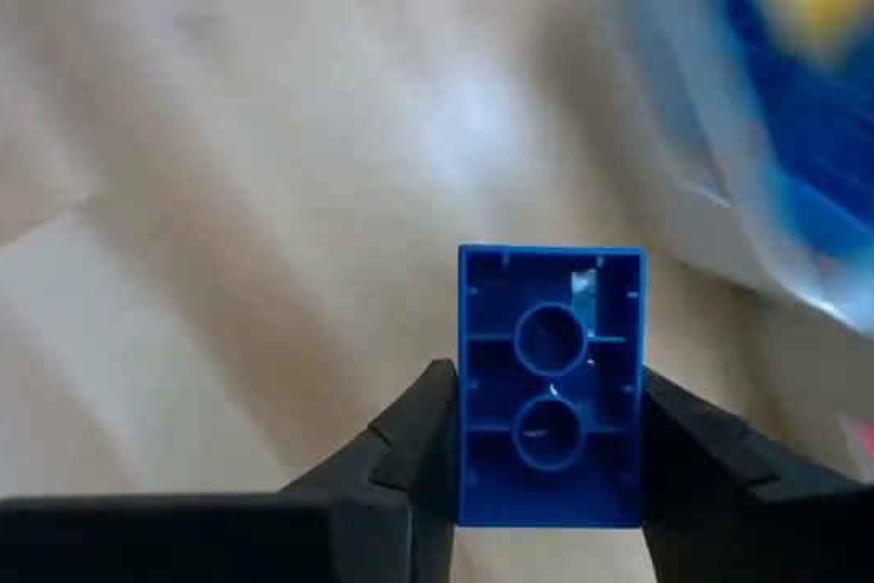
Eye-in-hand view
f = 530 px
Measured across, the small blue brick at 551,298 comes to 0.031 metres.
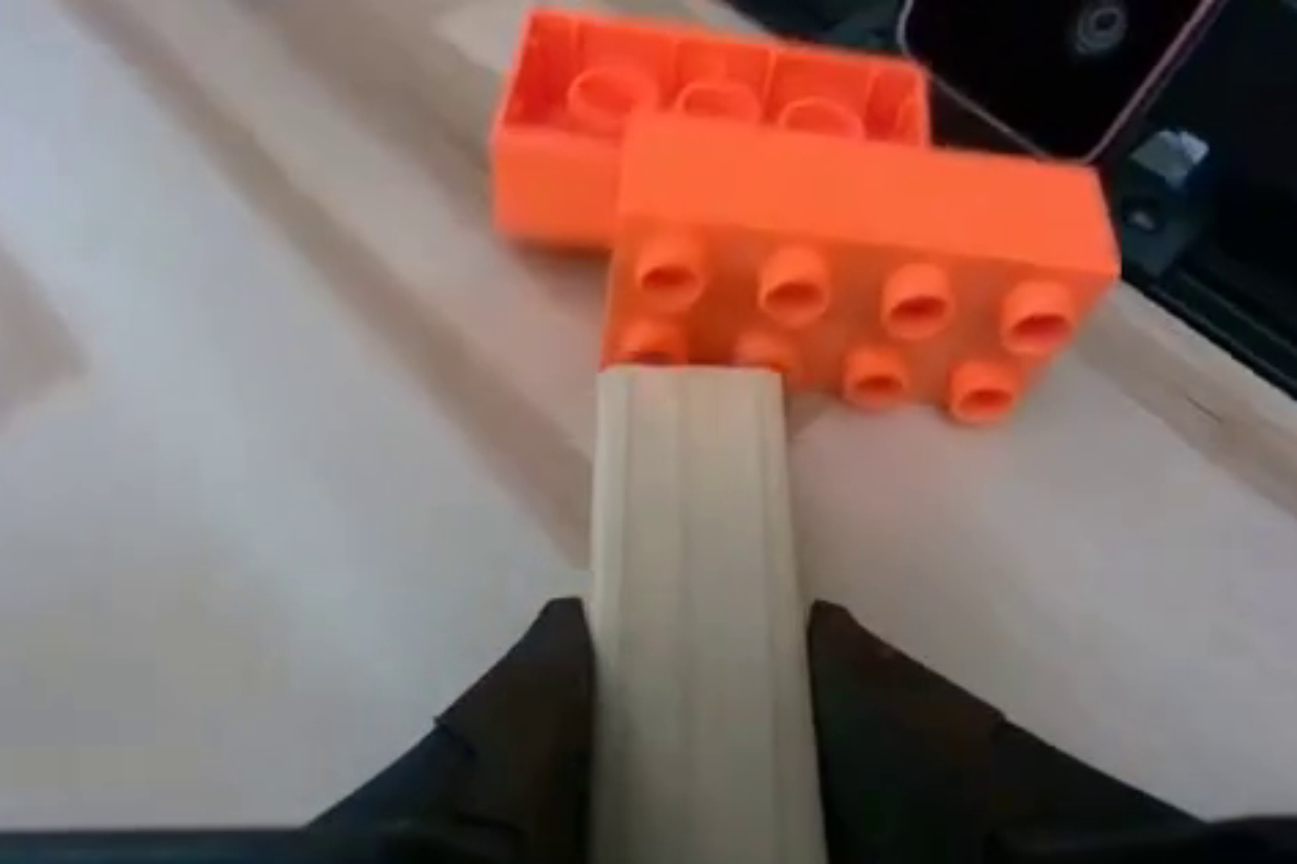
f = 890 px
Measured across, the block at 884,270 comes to 0.032 metres.
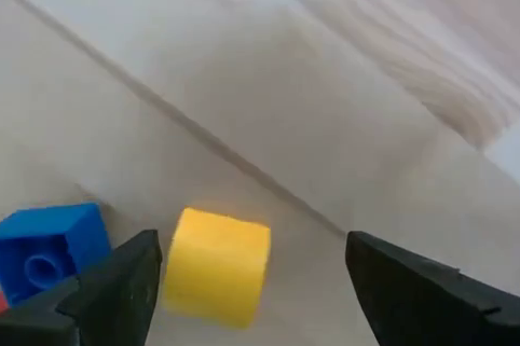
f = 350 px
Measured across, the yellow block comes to 0.029 metres.
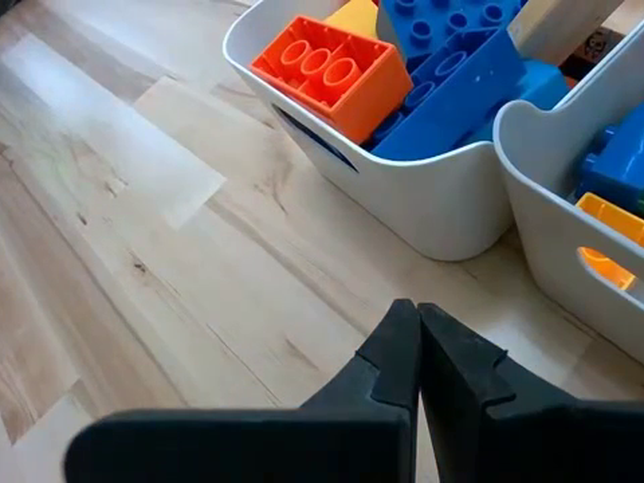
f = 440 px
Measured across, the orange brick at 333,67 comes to 0.032 metres.
